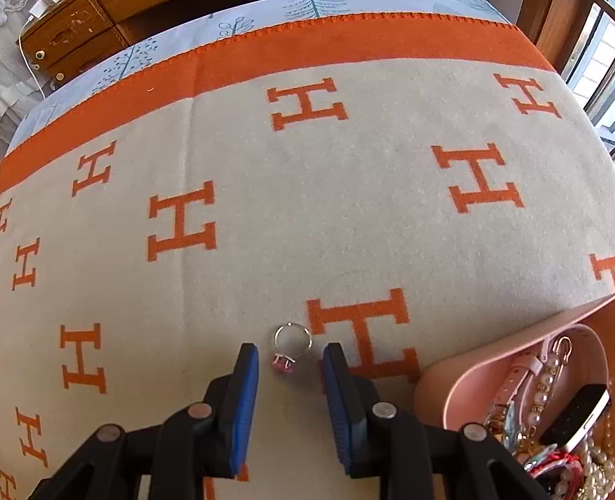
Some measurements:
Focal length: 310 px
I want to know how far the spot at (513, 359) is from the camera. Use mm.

~116 mm

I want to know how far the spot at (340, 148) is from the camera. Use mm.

~168 mm

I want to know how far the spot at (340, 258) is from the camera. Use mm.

~147 mm

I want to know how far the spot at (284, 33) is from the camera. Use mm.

~217 mm

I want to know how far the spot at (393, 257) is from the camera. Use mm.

~144 mm

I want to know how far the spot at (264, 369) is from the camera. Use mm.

~134 mm

